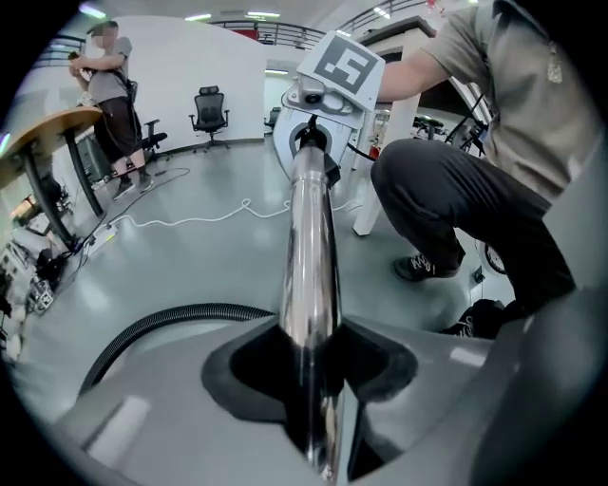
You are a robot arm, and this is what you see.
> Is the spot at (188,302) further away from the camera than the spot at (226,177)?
No
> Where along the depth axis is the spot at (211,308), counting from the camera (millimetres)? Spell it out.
Two hundred seventy-six millimetres
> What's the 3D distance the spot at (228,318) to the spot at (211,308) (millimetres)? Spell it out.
Forty-eight millimetres
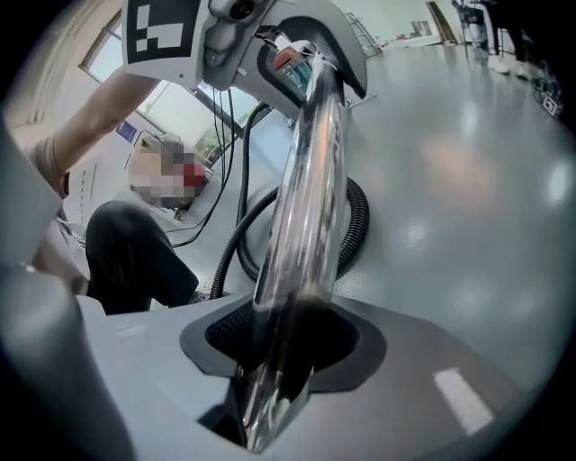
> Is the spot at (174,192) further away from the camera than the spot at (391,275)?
Yes
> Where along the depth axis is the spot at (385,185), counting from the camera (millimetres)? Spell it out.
Two hundred seventy-nine millimetres
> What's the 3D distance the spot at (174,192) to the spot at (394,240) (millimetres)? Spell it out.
Three thousand one hundred four millimetres
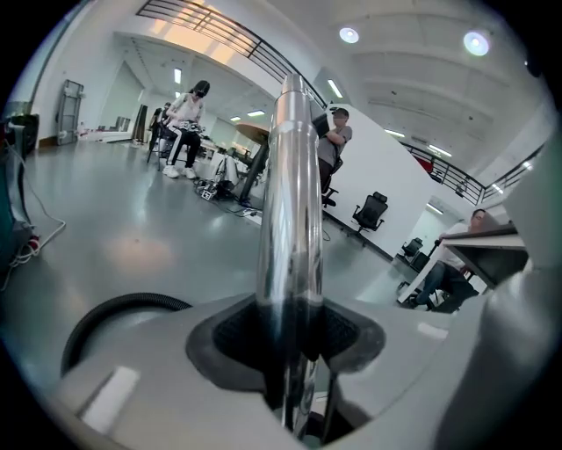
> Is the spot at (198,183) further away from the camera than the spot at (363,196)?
No
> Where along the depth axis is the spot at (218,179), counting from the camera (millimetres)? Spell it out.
One thousand two hundred thirty-six millimetres
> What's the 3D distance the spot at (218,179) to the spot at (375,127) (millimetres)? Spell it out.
Four thousand forty-two millimetres
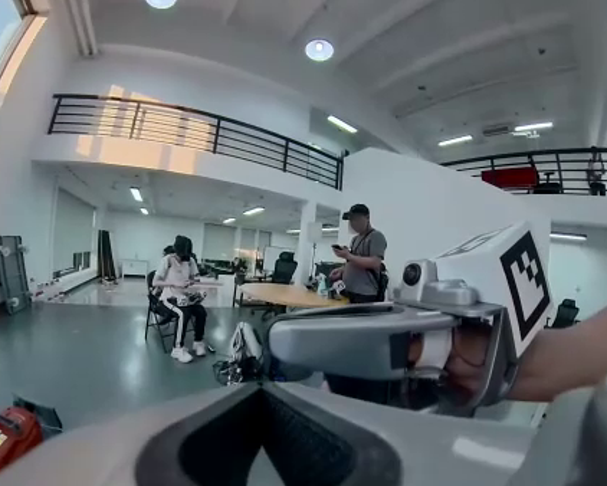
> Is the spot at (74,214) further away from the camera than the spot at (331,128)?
No
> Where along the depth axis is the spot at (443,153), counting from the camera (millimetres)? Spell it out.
Seven thousand five hundred seventy-two millimetres
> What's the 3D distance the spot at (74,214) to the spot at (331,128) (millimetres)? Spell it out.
Seven thousand five hundred forty-one millimetres
